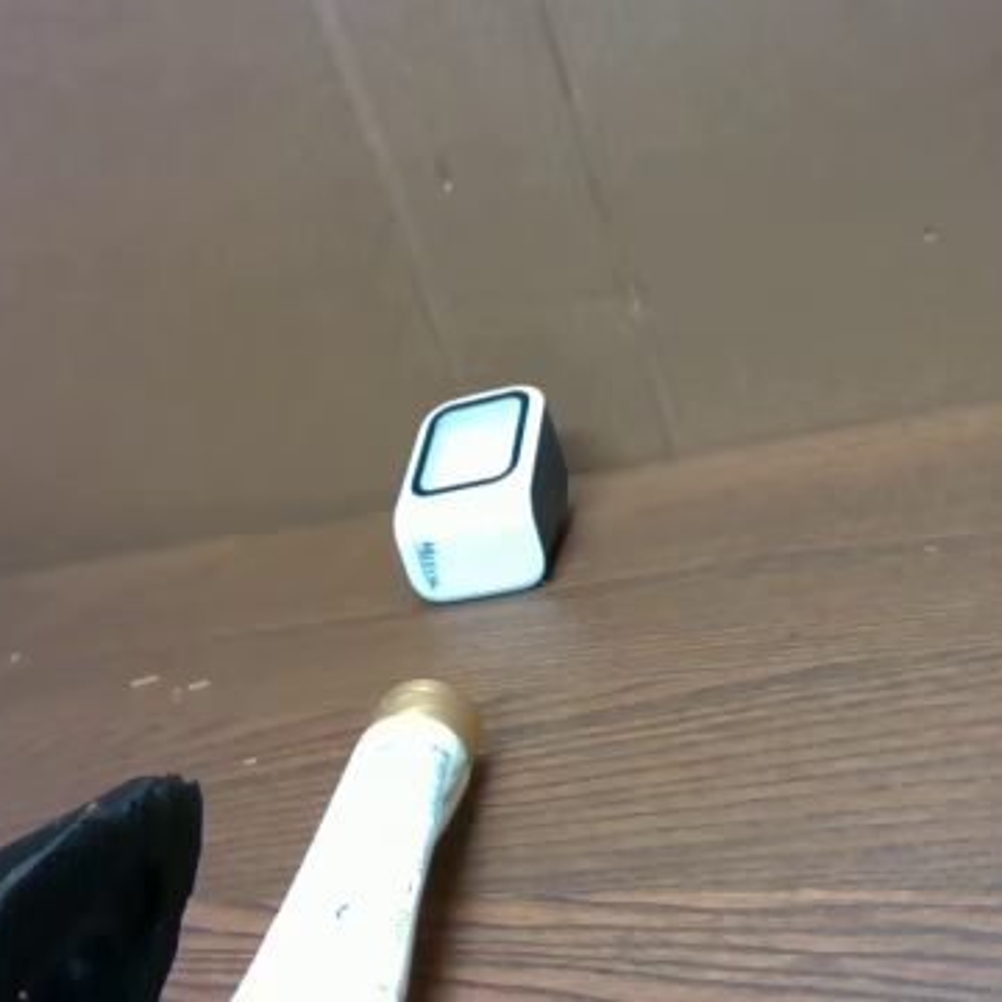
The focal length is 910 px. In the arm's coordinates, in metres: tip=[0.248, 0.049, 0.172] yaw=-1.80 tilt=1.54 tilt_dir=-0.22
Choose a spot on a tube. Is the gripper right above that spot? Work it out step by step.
Tube: at (335, 956)
Where the gripper would land: below the image
Offset right in the image ≈ -0.141 m
Offset up in the image ≈ 0.122 m
Image right, in the arm's axes = (cos(yaw), sin(yaw)) = (cos(-1.80), sin(-1.80)) = (-0.227, -0.974)
Image up, in the arm's axes = (-sin(yaw), cos(yaw)) = (0.974, -0.227)
Move = offset right × image right + offset up × image up = -0.141 × (-0.227, -0.974) + 0.122 × (0.974, -0.227) = (0.151, 0.110) m
New position = tip + move = (0.248, 0.049) + (0.151, 0.110) = (0.399, 0.159) m
Distance to move = √(0.151² + 0.110²) = 0.187 m
Lined up (within 0.02 m)? 0.187 ≥ 0.02, so no
